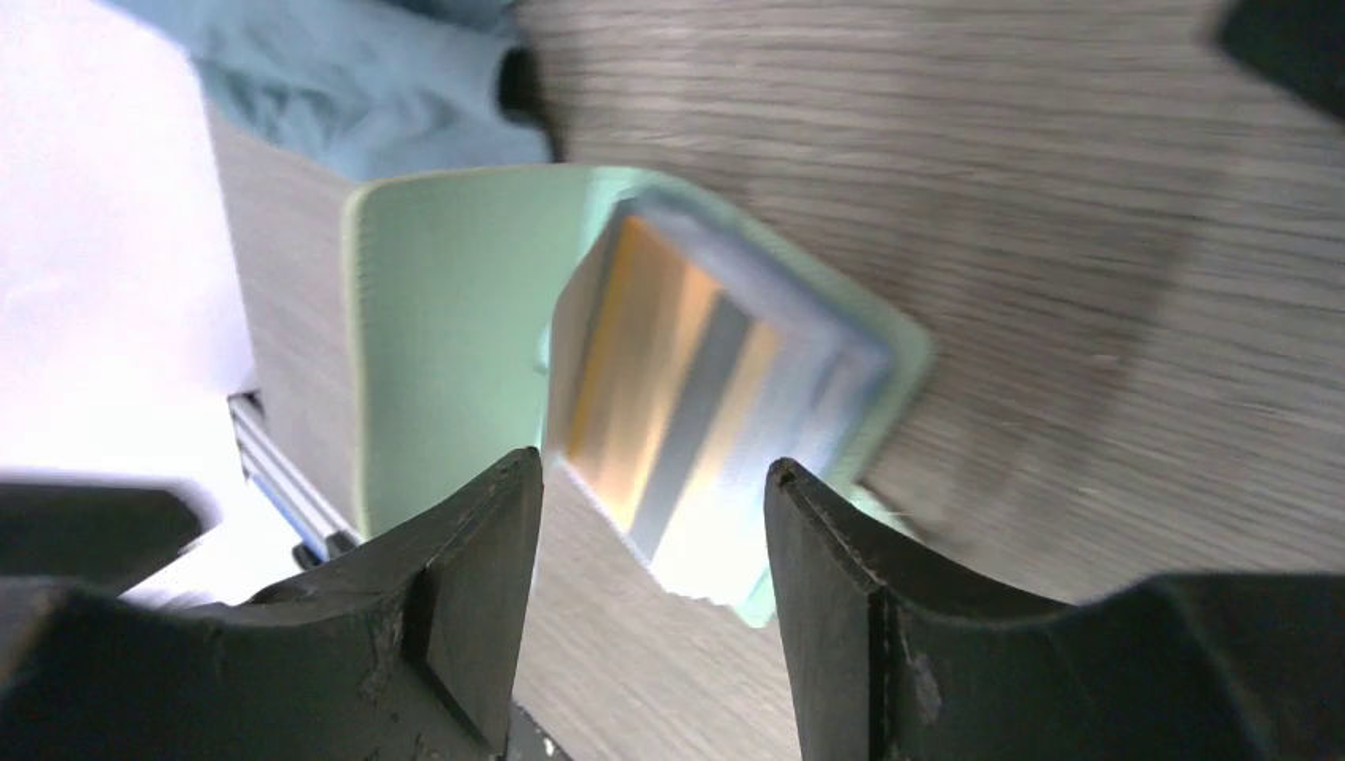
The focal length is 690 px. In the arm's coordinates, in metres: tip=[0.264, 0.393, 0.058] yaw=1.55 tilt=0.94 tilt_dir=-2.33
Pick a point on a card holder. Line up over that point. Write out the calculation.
Card holder: pixel (452, 343)
Where the gripper would land: (715, 445)
Error right in the image ~ -0.046 m
Error up in the image ~ 0.025 m
Image right, in the arm's axes = (cos(yaw), sin(yaw)) = (cos(1.55), sin(1.55)) = (0.021, 1.000)
Image up, in the arm's axes = (-sin(yaw), cos(yaw)) = (-1.000, 0.021)
Move = error right * image right + error up * image up = -0.046 * (0.021, 1.000) + 0.025 * (-1.000, 0.021) = (-0.026, -0.045) m
New position = tip + move = (0.264, 0.393) + (-0.026, -0.045) = (0.238, 0.348) m
Distance to move = sqrt((-0.026)**2 + (-0.045)**2) = 0.052 m
Lined up already (within 0.02 m)? 0.052 >= 0.02, so no
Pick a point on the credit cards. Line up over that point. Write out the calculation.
Credit cards: pixel (700, 389)
Where the gripper would land: (715, 445)
Error right in the image ~ -0.003 m
Error up in the image ~ 0.014 m
Image right, in the arm's axes = (cos(yaw), sin(yaw)) = (cos(1.55), sin(1.55)) = (0.021, 1.000)
Image up, in the arm's axes = (-sin(yaw), cos(yaw)) = (-1.000, 0.021)
Move = error right * image right + error up * image up = -0.003 * (0.021, 1.000) + 0.014 * (-1.000, 0.021) = (-0.014, -0.003) m
New position = tip + move = (0.264, 0.393) + (-0.014, -0.003) = (0.250, 0.390) m
Distance to move = sqrt((-0.014)**2 + (-0.003)**2) = 0.014 m
Lined up already (within 0.02 m)? 0.014 < 0.02, so yes
